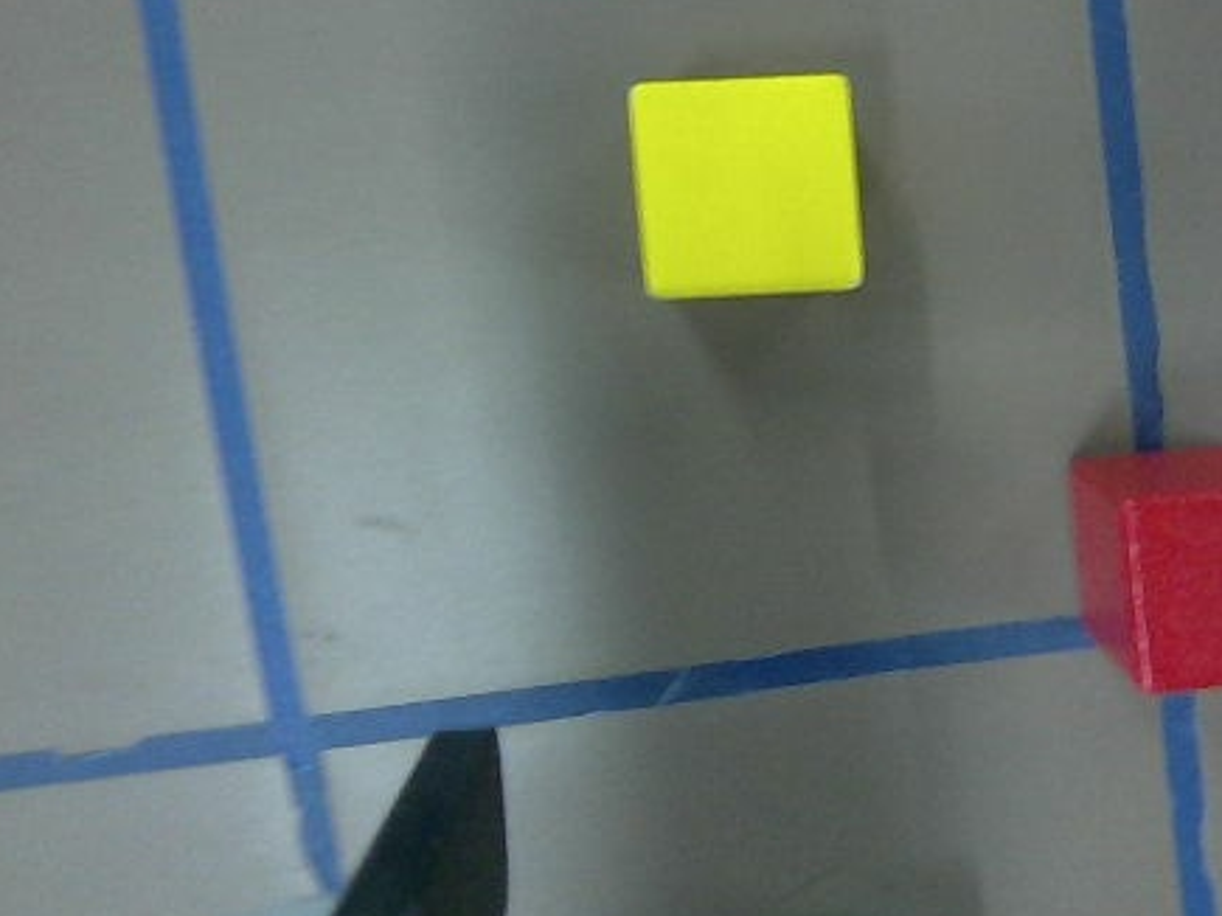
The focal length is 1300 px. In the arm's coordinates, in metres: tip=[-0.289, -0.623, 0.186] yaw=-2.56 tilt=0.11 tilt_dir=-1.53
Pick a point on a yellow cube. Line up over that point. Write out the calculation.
Yellow cube: pixel (740, 158)
Where the gripper would land: (799, 486)
Gap right in the picture ≈ -0.014 m
Gap up in the picture ≈ 0.085 m
Picture right, in the arm's axes = (cos(yaw), sin(yaw)) = (cos(-2.56), sin(-2.56)) = (-0.836, -0.549)
Picture up, in the arm's axes = (-sin(yaw), cos(yaw)) = (0.549, -0.836)
Move = gap right * picture right + gap up * picture up = -0.014 * (-0.836, -0.549) + 0.085 * (0.549, -0.836) = (0.058, -0.063) m
New position = tip + move = (-0.289, -0.623) + (0.058, -0.063) = (-0.231, -0.686) m
Distance to move = sqrt(0.058^2 + (-0.063)^2) = 0.086 m
Lined up before moving (within 0.02 m)? 0.086 >= 0.02, so no
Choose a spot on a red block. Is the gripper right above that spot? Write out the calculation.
Red block: pixel (1203, 546)
Where the gripper would land: (799, 486)
Gap right in the picture ≈ 0.094 m
Gap up in the picture ≈ -0.009 m
Picture right, in the arm's axes = (cos(yaw), sin(yaw)) = (cos(-2.56), sin(-2.56)) = (-0.836, -0.549)
Picture up, in the arm's axes = (-sin(yaw), cos(yaw)) = (0.549, -0.836)
Move = gap right * picture right + gap up * picture up = 0.094 * (-0.836, -0.549) + (-0.009) * (0.549, -0.836) = (-0.084, -0.044) m
New position = tip + move = (-0.289, -0.623) + (-0.084, -0.044) = (-0.373, -0.667) m
Distance to move = sqrt((-0.084)^2 + (-0.044)^2) = 0.095 m
Lined up (within 0.02 m)? 0.095 >= 0.02, so no
